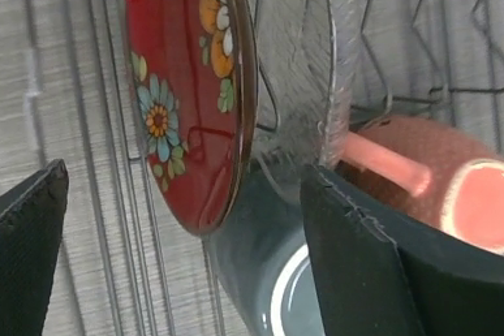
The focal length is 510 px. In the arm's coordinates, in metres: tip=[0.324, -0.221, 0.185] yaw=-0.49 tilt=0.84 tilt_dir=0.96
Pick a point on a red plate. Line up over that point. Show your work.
Red plate: pixel (180, 54)
Spot straight below the gripper: (160, 132)
Offset right in the picture: about 0.007 m
Offset up in the picture: about 0.039 m
Picture right, in the arm's axes = (cos(yaw), sin(yaw)) = (cos(-0.49), sin(-0.49)) = (0.882, -0.471)
Picture up, in the arm's axes = (-sin(yaw), cos(yaw)) = (0.471, 0.882)
Move = offset right * picture right + offset up * picture up = 0.007 * (0.882, -0.471) + 0.039 * (0.471, 0.882) = (0.025, 0.031) m
New position = tip + move = (0.324, -0.221) + (0.025, 0.031) = (0.349, -0.190) m
Length of the move = sqrt(0.025^2 + 0.031^2) = 0.040 m
Already lined up (within 0.02 m)? 0.040 >= 0.02, so no
